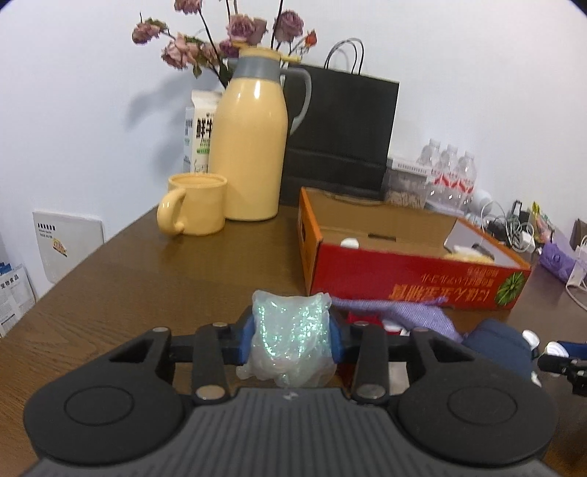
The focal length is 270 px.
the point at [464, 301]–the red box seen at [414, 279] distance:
97 millimetres
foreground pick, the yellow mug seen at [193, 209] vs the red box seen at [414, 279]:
the red box
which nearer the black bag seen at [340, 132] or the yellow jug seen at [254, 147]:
the yellow jug
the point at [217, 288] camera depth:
283 millimetres
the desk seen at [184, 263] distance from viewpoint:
319 millimetres
